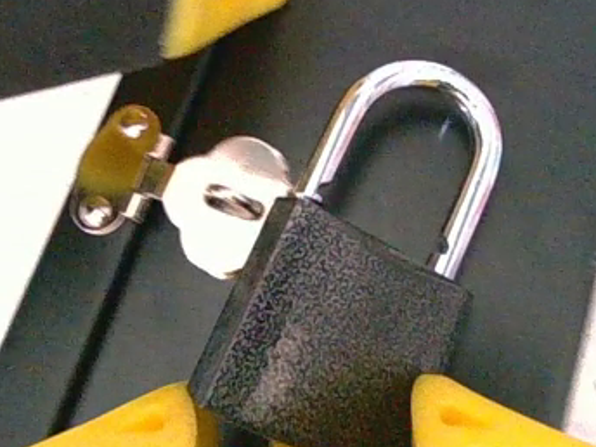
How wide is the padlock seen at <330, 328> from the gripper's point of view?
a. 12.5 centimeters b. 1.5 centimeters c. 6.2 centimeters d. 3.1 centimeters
d
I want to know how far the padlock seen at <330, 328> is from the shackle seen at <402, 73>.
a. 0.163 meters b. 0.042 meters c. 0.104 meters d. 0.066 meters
b
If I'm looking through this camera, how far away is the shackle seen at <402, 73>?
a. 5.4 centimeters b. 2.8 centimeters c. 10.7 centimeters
c
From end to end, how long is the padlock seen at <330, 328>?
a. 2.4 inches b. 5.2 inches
a
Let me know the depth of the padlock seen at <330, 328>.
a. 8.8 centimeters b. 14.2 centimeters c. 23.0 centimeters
a
